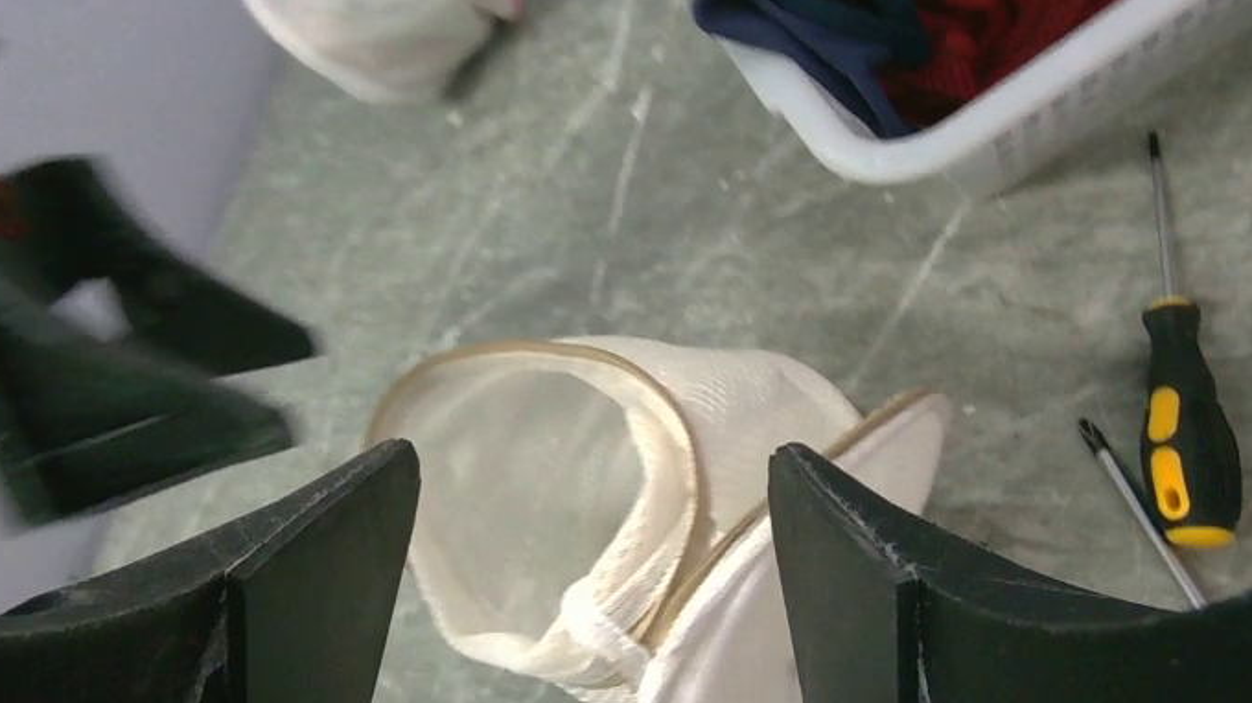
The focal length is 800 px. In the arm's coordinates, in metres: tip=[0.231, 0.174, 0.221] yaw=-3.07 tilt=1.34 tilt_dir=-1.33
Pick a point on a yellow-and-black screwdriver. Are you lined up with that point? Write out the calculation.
Yellow-and-black screwdriver: at (1190, 457)
Where the gripper would land if lowered straight down: (933, 589)
Gap right in the image ≈ 0.092 m
Gap up in the image ≈ 0.030 m
Image right, in the arm's axes = (cos(yaw), sin(yaw)) = (cos(-3.07), sin(-3.07)) = (-0.997, -0.072)
Image up, in the arm's axes = (-sin(yaw), cos(yaw)) = (0.072, -0.997)
Move = gap right × image right + gap up × image up = 0.092 × (-0.997, -0.072) + 0.030 × (0.072, -0.997) = (-0.090, -0.037) m
Target = tip + move = (0.231, 0.174) + (-0.090, -0.037) = (0.141, 0.137) m
Distance to move = √((-0.090)² + (-0.037)²) = 0.097 m
Lined up (within 0.02 m)? 0.097 ≥ 0.02, so no
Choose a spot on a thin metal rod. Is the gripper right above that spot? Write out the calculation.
Thin metal rod: at (1157, 166)
Where the gripper would land if lowered straight down: (933, 589)
Gap right in the image ≈ 0.110 m
Gap up in the image ≈ 0.148 m
Image right, in the arm's axes = (cos(yaw), sin(yaw)) = (cos(-3.07), sin(-3.07)) = (-0.997, -0.072)
Image up, in the arm's axes = (-sin(yaw), cos(yaw)) = (0.072, -0.997)
Move = gap right × image right + gap up × image up = 0.110 × (-0.997, -0.072) + 0.148 × (0.072, -0.997) = (-0.099, -0.155) m
Target = tip + move = (0.231, 0.174) + (-0.099, -0.155) = (0.132, 0.019) m
Distance to move = √((-0.099)² + (-0.155)²) = 0.184 m
Lined up (within 0.02 m)? 0.184 ≥ 0.02, so no
